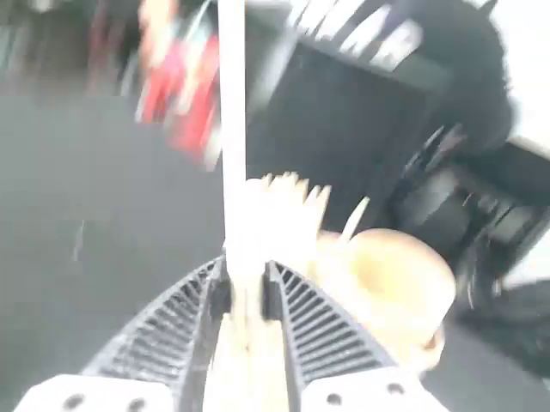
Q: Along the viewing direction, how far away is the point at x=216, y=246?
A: Its depth is about 452 mm.
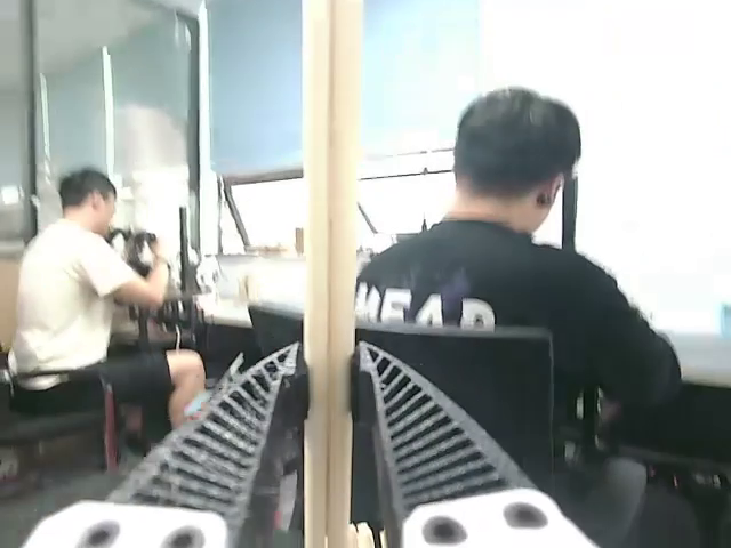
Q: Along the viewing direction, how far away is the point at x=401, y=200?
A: Its depth is about 2290 mm.
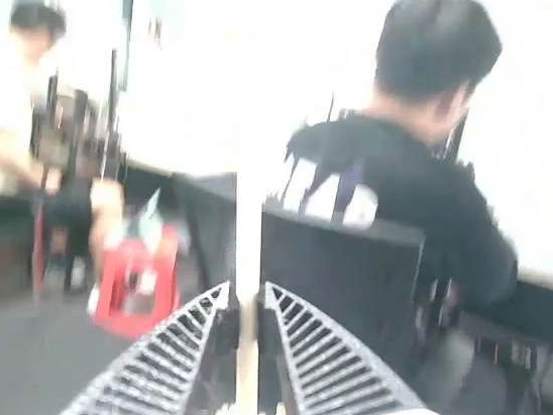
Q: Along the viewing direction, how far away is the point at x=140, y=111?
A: Its depth is about 2378 mm.
